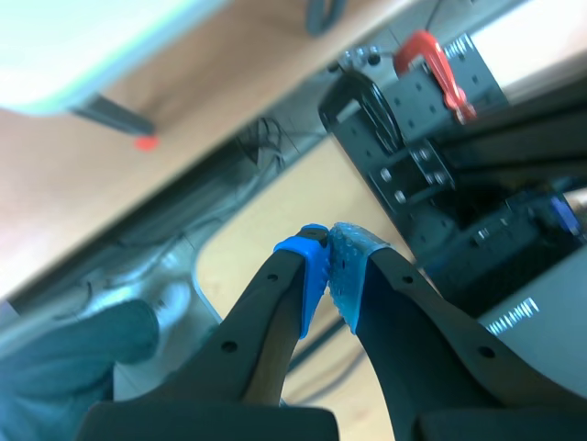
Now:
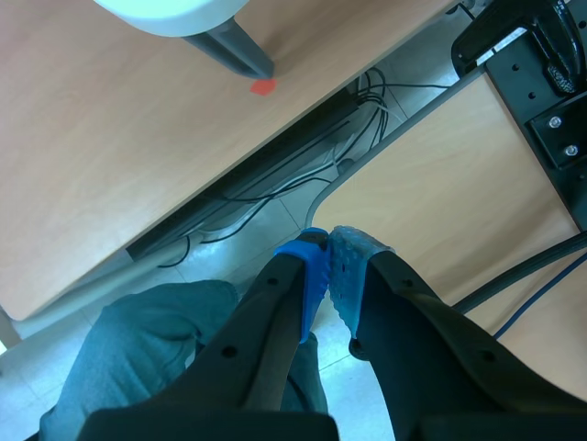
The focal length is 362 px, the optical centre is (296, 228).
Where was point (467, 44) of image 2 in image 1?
[328, 106]
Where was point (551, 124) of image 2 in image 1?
[384, 177]
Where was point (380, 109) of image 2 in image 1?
[275, 153]
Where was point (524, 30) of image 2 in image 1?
[358, 104]
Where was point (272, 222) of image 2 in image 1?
[181, 263]
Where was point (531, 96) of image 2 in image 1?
[368, 153]
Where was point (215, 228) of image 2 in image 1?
[119, 272]
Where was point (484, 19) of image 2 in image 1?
[334, 91]
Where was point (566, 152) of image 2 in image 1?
[397, 198]
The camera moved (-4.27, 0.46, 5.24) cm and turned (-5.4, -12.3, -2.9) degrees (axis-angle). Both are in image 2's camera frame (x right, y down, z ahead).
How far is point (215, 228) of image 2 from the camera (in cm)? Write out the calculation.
Same point in image 1: (119, 272)
Lens distortion: small
Corrected for the turn = (119, 272) rotated by (5.4, 12.3, 2.9) degrees = (207, 229)
Disparity in x = 207 - 215 = -8 px, too small to triangulate
Depth by eye ≈ 122.1 cm
